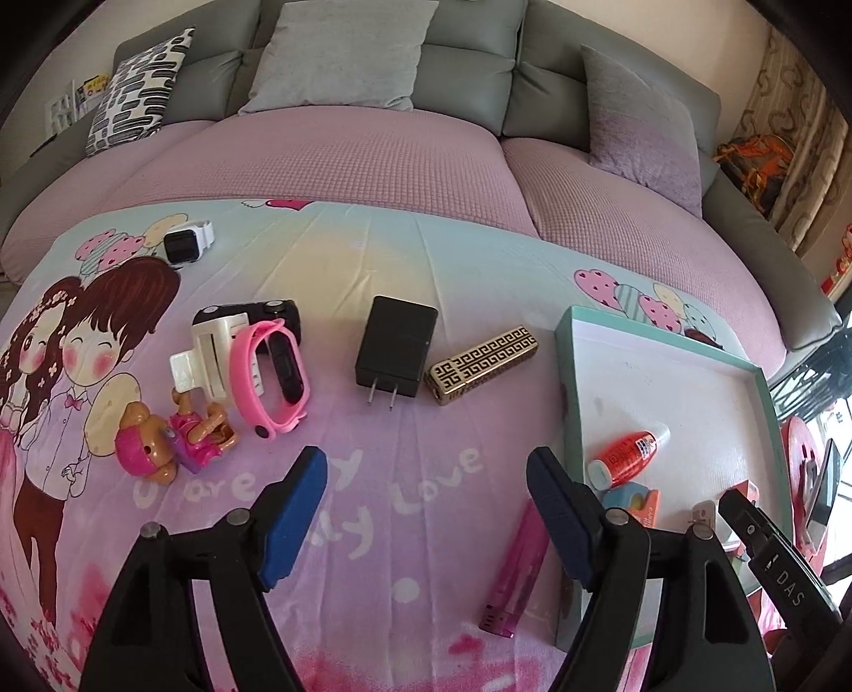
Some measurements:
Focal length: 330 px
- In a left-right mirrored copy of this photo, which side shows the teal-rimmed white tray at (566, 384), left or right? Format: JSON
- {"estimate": "left"}
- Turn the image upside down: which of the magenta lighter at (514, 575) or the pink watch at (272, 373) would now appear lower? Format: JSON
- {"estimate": "the pink watch"}
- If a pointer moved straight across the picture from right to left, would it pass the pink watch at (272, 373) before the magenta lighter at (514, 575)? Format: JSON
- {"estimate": "no"}
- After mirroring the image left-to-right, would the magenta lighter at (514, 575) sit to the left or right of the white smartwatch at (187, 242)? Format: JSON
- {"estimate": "left"}
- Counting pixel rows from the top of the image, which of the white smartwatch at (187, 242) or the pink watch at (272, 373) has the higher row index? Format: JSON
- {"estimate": "the pink watch"}
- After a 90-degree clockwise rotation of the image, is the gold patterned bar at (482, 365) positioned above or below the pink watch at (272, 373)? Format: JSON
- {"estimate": "below"}
